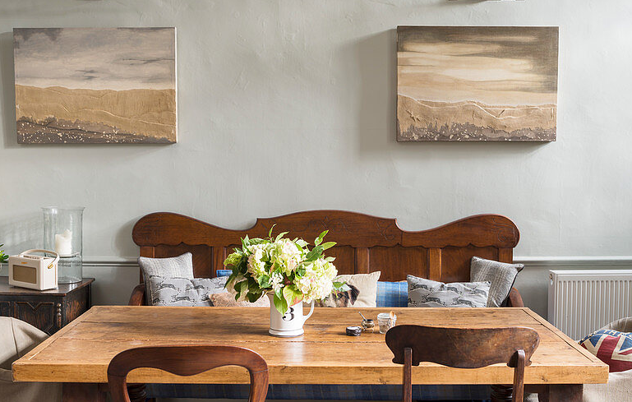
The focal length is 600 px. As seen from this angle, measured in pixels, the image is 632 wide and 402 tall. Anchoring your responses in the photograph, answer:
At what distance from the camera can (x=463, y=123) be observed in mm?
3595

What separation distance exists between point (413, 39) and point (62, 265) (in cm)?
245

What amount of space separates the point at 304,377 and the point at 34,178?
2526 mm

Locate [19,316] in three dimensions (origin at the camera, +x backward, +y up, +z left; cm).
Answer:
(-330, -63, 160)

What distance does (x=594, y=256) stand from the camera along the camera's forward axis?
369cm

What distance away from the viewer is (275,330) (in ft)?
7.83

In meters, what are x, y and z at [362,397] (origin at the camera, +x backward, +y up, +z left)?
(-3.12, -1.02, -0.24)

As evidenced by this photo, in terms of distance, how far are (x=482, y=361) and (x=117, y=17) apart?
9.76 feet

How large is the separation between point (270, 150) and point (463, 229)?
1.26m

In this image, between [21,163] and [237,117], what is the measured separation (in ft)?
4.43

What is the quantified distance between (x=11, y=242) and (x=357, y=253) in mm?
2133

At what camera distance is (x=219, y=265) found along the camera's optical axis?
3.67 meters

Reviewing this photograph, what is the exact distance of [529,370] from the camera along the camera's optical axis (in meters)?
1.98

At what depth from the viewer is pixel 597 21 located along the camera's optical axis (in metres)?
3.63

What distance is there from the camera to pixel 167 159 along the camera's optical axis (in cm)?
371

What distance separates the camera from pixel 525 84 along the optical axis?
11.7 feet

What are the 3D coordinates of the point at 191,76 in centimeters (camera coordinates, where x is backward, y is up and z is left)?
(-369, 75, 75)

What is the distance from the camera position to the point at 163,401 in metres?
3.68
